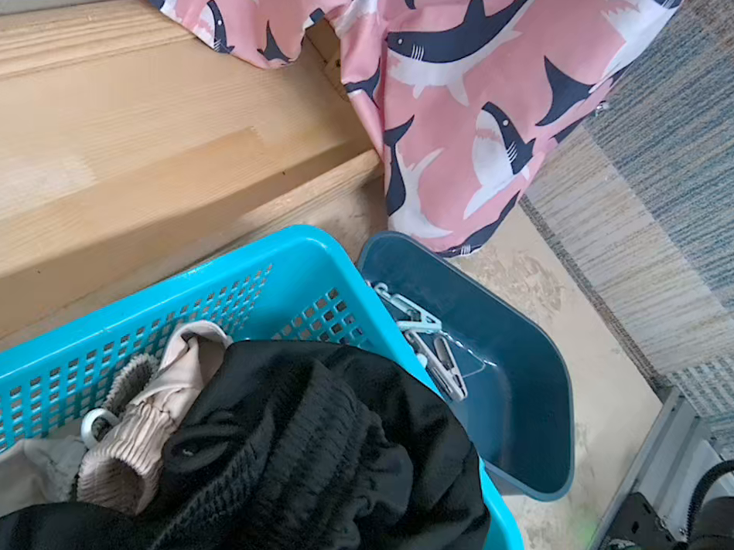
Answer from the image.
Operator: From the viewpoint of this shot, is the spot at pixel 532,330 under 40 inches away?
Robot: Yes.
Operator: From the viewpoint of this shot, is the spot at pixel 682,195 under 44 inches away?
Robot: Yes.
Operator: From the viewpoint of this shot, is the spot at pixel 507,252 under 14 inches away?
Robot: No.
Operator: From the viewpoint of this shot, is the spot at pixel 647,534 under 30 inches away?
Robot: Yes.
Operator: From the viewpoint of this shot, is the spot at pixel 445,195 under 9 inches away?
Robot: No.
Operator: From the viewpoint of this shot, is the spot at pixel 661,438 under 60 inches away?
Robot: Yes.
